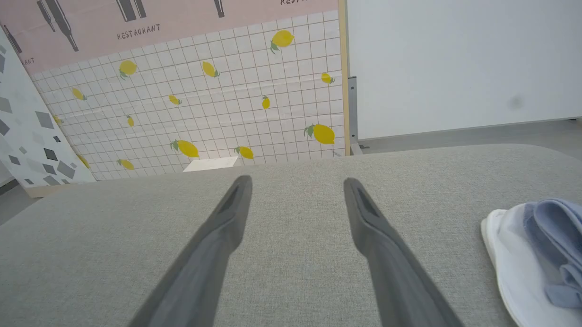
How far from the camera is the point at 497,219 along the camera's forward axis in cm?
23.7

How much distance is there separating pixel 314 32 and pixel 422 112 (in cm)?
56.1

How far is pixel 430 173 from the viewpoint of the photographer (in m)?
0.334

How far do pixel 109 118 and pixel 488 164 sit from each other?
1.182 metres

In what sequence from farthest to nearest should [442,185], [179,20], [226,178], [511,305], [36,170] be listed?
1. [36,170]
2. [179,20]
3. [226,178]
4. [442,185]
5. [511,305]

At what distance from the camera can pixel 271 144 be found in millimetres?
902

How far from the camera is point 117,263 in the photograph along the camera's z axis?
26.1 centimetres

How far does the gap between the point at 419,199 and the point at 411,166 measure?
0.277 ft

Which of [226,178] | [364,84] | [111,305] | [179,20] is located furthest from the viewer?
[364,84]

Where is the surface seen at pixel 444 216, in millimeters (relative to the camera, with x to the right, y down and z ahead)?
(172, 60, 260)

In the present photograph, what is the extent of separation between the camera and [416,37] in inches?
32.02

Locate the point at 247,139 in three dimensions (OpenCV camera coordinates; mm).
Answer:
(-166, -93, 899)

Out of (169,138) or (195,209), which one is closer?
(195,209)

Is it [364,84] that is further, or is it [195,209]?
[364,84]

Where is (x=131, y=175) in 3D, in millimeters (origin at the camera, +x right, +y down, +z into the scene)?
(-730, 56, 1046)

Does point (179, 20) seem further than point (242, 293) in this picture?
Yes

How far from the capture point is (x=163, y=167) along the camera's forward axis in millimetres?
1006

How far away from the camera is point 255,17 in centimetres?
69.1

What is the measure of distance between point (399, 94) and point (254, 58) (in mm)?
578

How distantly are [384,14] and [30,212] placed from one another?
1097 mm

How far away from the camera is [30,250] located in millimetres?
311

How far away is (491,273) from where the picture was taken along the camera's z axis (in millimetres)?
199

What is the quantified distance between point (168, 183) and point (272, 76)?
505 millimetres
